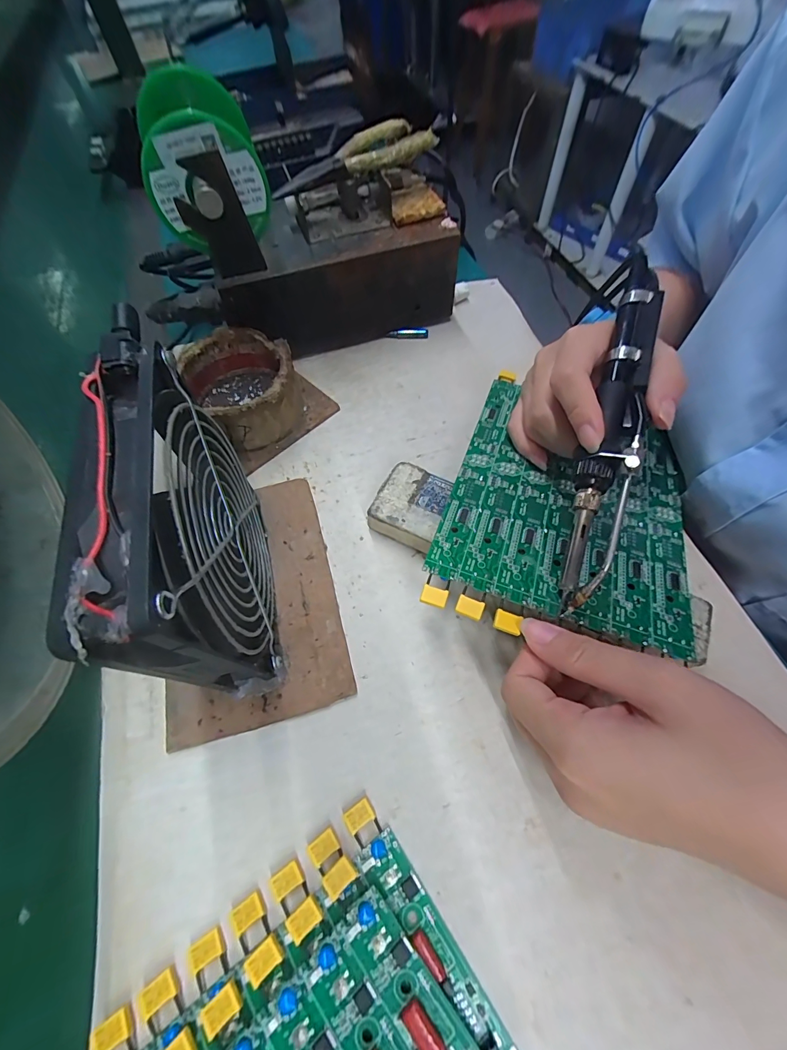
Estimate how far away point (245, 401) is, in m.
0.26
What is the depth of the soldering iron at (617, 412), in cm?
19.5
